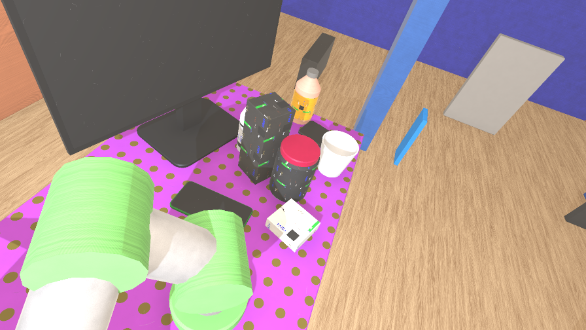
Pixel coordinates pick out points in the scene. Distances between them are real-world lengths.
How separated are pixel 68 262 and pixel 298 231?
412mm

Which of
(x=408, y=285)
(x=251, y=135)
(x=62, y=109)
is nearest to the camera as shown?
(x=62, y=109)

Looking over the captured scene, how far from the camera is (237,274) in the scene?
36.2cm

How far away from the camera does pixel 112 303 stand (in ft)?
0.955

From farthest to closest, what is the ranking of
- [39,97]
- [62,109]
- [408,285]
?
[39,97] > [408,285] > [62,109]

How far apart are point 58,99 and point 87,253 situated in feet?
1.090

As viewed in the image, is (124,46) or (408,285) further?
(408,285)

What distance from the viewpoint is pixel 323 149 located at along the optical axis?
2.339ft

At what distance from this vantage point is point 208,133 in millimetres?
756

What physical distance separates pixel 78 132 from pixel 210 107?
0.357m

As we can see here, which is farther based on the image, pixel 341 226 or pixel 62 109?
pixel 341 226

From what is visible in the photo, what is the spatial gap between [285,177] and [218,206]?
0.150 metres

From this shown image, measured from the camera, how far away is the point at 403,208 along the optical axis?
205.3 cm

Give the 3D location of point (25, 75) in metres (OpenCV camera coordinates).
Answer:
(-1.610, -0.537, 1.836)

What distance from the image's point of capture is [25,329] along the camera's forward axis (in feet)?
0.839

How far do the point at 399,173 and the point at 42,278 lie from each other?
2.274m

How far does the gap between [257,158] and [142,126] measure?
0.995ft

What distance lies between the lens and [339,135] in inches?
29.80

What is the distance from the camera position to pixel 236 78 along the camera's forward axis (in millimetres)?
776

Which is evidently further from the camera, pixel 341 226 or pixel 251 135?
pixel 341 226

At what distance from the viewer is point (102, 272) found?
0.263 metres

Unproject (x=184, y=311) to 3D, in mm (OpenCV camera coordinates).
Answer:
(-134, 182, 379)

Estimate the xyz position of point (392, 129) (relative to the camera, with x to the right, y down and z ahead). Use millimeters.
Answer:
(862, -310, 2657)
